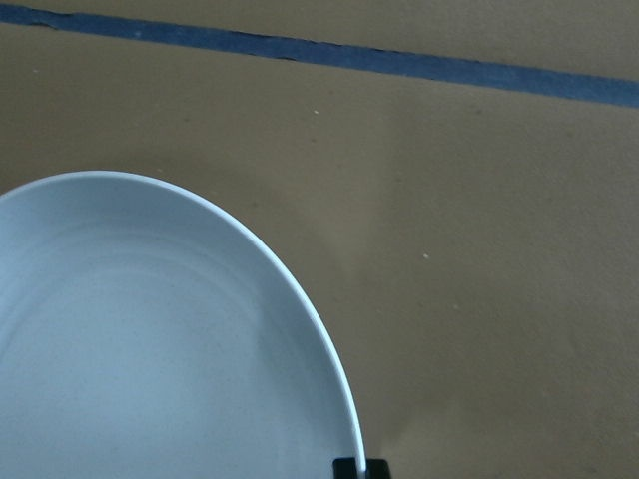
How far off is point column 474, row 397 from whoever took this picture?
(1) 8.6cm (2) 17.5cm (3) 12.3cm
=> 2
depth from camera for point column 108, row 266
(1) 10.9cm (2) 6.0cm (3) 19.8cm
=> 3
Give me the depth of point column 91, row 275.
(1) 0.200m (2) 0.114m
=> 1
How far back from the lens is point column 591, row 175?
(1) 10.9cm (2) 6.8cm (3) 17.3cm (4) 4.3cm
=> 3
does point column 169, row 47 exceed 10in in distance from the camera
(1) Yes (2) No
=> 2
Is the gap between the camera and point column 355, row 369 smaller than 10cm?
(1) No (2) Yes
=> 1
